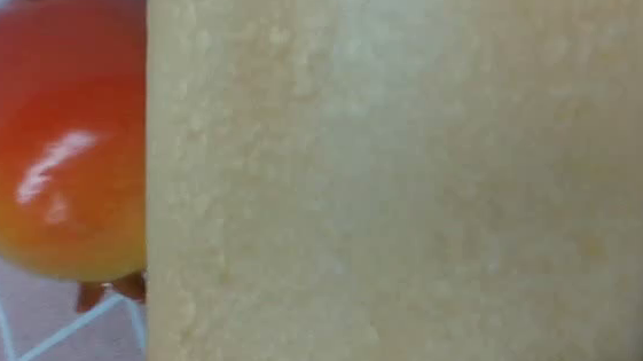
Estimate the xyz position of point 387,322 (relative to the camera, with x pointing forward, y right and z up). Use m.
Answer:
(0.141, 0.009, -0.019)

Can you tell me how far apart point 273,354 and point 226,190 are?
0.03 meters

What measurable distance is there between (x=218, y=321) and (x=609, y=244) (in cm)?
6.8

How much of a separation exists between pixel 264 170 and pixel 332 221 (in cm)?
1.5

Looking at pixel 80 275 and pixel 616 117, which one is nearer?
pixel 616 117

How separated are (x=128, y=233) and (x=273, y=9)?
0.346ft

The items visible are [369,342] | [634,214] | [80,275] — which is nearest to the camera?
[634,214]

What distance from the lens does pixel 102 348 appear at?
0.947ft

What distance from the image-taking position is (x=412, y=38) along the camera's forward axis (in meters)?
0.13

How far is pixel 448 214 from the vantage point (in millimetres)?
133

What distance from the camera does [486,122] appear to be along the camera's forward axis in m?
0.13

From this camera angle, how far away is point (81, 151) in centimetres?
23.0

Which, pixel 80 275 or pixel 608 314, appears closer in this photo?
pixel 608 314

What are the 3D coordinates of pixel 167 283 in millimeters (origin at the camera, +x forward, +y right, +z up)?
(170, -25, -17)

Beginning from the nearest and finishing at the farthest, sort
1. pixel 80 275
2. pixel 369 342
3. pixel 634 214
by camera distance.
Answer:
pixel 634 214
pixel 369 342
pixel 80 275

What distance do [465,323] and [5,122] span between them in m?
0.14

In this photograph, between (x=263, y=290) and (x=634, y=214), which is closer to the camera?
(x=634, y=214)

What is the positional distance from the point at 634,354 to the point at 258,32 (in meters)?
0.07

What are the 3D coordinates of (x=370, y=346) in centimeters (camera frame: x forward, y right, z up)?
(14.3, 0.7, -2.3)

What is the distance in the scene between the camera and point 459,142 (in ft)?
0.43

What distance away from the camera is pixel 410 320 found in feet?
0.45

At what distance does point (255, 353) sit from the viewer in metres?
0.16

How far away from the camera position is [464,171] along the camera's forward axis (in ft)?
0.43
